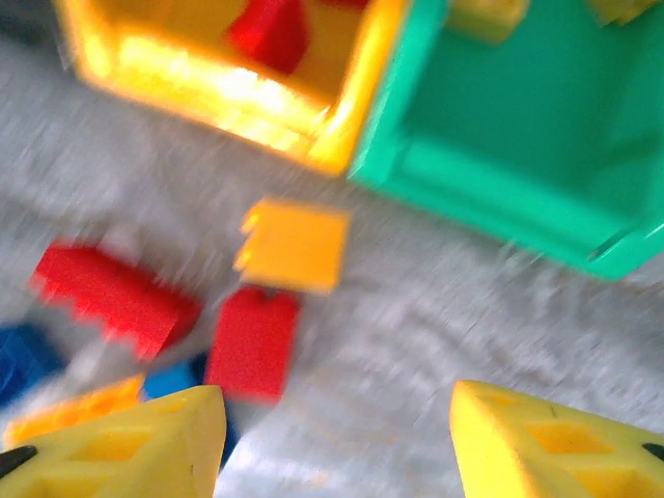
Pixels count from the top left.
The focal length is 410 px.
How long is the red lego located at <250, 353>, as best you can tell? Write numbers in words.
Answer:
Five centimetres
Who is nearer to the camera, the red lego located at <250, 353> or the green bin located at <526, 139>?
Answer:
The red lego
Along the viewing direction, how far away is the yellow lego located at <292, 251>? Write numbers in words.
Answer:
Seventeen centimetres
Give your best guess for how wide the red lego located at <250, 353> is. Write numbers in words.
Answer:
Three centimetres
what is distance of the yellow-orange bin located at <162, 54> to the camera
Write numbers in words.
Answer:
Fifteen centimetres
